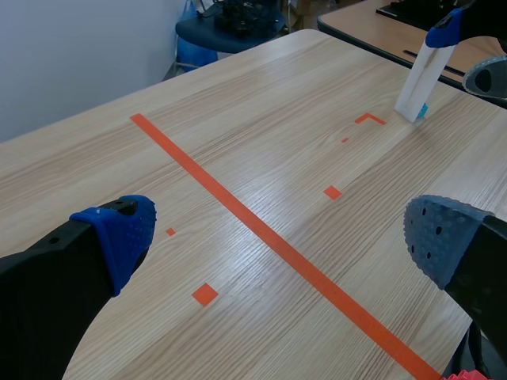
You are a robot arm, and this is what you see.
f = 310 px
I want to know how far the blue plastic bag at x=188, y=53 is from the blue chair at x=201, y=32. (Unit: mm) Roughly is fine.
223mm
